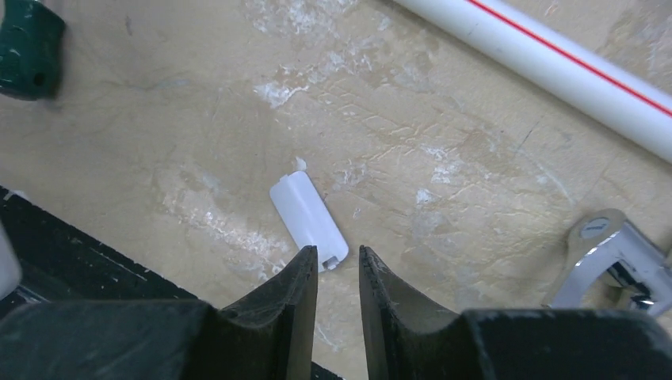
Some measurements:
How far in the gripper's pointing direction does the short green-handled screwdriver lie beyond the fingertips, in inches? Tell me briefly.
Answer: Roughly 5.5 inches ahead of the tips.
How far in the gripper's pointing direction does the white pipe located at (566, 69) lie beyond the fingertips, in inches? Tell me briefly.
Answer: Roughly 3.1 inches ahead of the tips.
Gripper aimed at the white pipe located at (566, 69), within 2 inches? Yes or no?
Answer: no
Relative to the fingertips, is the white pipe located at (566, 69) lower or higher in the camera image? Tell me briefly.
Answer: In the camera image, the white pipe located at (566, 69) appears higher than the fingertips.
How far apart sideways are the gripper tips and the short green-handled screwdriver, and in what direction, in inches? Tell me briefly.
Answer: Roughly 7.5 inches left for the short green-handled screwdriver.
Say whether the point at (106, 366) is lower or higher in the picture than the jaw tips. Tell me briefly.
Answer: In the picture, the point at (106, 366) appears lower than the jaw tips.
